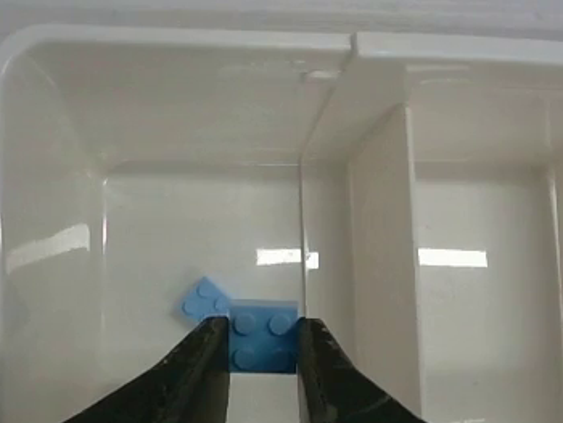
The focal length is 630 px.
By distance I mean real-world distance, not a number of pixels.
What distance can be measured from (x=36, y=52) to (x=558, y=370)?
0.222m

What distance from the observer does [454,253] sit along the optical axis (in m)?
0.251

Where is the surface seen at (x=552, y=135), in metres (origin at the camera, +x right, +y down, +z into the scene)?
(0.096, -0.027, 0.222)

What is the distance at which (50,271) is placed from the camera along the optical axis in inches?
6.97

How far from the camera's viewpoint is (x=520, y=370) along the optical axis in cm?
24.7

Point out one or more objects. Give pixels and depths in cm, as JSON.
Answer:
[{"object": "tray", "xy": [502, 55], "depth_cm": 16.8}, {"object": "blue brick", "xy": [254, 325], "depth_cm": 14.6}]

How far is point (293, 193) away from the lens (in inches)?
9.75

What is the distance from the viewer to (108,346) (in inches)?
9.00

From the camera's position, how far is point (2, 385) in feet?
0.457

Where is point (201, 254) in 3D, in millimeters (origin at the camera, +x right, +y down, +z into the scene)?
(-30, 17, 239)

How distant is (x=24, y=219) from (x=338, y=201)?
125 millimetres

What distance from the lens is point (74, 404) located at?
196 millimetres

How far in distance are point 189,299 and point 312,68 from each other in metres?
0.100

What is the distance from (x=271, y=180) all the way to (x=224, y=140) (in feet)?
0.118

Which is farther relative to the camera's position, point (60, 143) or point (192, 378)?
point (60, 143)

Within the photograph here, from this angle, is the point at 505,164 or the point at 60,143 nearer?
the point at 60,143

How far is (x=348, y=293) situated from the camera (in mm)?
243

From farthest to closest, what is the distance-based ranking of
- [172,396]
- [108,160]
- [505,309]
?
1. [505,309]
2. [108,160]
3. [172,396]
